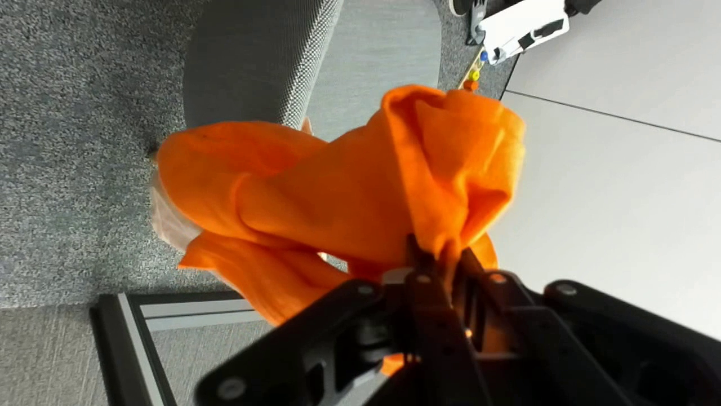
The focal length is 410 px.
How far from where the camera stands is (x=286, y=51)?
332mm

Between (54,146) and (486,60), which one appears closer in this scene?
(54,146)

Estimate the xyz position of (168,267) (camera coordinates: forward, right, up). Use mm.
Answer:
(1213, -568, -179)

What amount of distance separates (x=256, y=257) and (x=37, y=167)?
1012 mm

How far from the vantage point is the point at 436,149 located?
15.2 cm

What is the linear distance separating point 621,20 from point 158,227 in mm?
1612

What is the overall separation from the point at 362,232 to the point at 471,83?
1.45 meters

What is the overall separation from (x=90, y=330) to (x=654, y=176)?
70.15 inches

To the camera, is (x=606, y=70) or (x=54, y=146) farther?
(x=606, y=70)

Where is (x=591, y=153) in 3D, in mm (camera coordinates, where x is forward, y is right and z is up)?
(1482, 822, 188)

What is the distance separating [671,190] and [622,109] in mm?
317

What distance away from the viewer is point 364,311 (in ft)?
0.37

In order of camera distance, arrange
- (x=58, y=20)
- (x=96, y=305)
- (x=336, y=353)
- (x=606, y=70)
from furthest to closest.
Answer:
1. (x=606, y=70)
2. (x=96, y=305)
3. (x=58, y=20)
4. (x=336, y=353)

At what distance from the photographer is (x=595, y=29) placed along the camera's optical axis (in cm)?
148.8

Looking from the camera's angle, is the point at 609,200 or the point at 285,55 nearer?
the point at 285,55

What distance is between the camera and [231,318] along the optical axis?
1.34 metres

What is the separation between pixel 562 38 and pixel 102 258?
1.71 metres

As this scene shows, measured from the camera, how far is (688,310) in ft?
4.12

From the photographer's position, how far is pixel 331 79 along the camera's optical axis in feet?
2.11

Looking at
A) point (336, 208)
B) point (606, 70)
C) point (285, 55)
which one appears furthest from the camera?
point (606, 70)

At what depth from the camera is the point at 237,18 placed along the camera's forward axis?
0.44 m

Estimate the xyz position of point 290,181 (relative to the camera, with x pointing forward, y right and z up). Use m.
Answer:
(0.169, -0.029, 0.010)

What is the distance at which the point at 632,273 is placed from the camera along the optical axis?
4.503 ft
